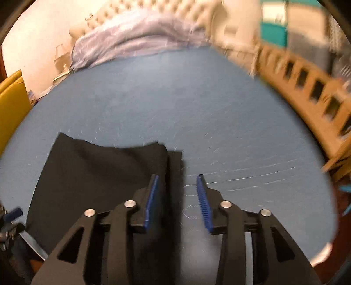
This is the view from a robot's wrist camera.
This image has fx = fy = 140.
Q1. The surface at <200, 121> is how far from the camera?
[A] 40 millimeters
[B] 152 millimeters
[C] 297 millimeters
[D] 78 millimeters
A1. [C] 297 millimeters

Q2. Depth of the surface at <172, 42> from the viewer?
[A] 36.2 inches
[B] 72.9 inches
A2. [A] 36.2 inches

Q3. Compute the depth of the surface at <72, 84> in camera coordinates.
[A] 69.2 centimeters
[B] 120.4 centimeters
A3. [A] 69.2 centimeters

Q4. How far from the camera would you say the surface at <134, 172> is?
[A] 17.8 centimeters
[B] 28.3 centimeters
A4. [A] 17.8 centimeters

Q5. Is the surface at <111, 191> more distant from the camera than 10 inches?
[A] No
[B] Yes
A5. [A] No

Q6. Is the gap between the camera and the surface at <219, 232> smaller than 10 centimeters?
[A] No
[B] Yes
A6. [B] Yes

